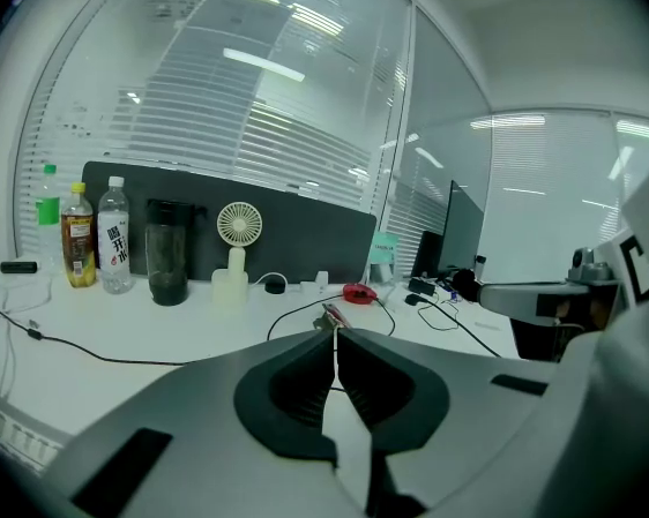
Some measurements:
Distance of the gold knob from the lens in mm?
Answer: Not in the image
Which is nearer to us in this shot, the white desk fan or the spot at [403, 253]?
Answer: white desk fan
